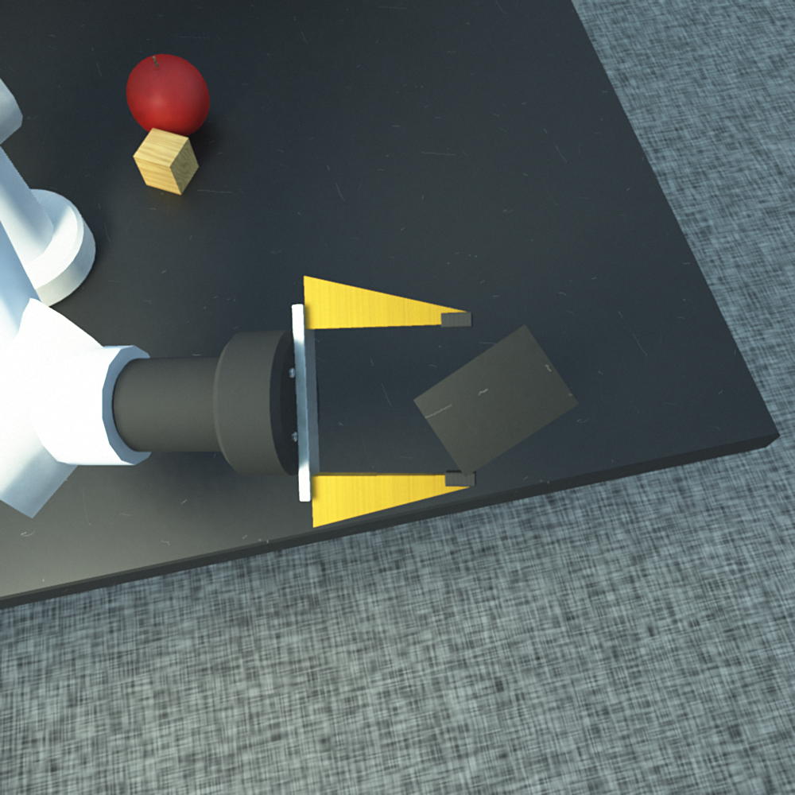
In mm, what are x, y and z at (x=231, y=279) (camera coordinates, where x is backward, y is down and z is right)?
(-651, -107, -151)

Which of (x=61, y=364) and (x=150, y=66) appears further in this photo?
(x=150, y=66)

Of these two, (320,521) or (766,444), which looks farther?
(766,444)

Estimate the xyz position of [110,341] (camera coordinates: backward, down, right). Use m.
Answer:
(-0.624, -0.049, -0.250)

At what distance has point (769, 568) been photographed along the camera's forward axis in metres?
1.368

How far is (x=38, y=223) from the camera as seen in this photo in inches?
23.84

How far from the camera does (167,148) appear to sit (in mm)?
670

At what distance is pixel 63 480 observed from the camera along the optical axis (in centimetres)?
42.1

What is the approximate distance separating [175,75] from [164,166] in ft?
0.286

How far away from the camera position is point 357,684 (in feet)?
4.223

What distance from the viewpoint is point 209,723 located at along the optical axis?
4.140 feet

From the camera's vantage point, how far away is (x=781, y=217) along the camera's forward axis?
172.9cm

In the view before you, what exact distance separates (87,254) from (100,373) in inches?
12.13

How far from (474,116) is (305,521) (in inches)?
17.72

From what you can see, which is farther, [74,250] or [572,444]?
[74,250]

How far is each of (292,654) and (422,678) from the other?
9.44 inches

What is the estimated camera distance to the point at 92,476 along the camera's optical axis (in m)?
0.571

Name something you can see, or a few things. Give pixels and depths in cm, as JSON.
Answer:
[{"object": "block", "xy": [495, 401], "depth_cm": 36.0}]
